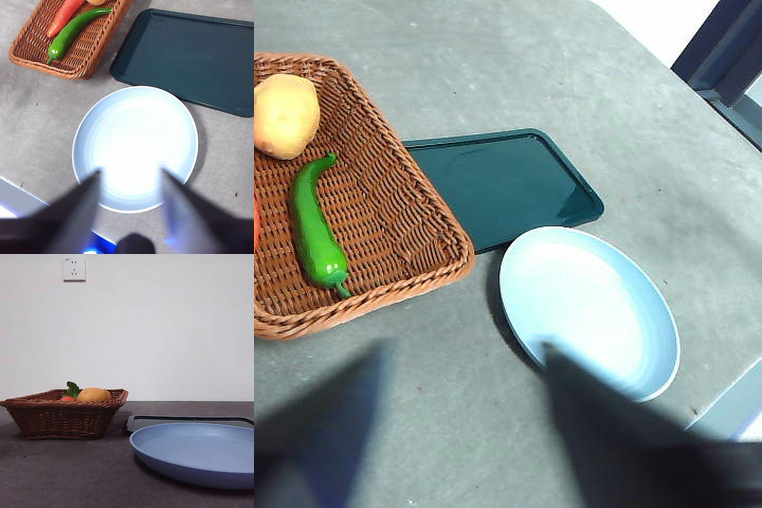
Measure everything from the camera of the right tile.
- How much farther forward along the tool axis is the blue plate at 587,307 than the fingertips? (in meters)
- The blue plate at 587,307: 0.336 m.
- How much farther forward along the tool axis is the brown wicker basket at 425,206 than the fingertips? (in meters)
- The brown wicker basket at 425,206: 0.303 m.
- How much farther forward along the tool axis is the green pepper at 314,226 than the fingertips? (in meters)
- The green pepper at 314,226: 0.257 m.
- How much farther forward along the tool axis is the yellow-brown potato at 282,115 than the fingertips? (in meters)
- The yellow-brown potato at 282,115: 0.326 m.
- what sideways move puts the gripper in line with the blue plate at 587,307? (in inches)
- Roughly 5.1 in right for the blue plate at 587,307.
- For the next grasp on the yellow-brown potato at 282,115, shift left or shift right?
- Left, that's it.
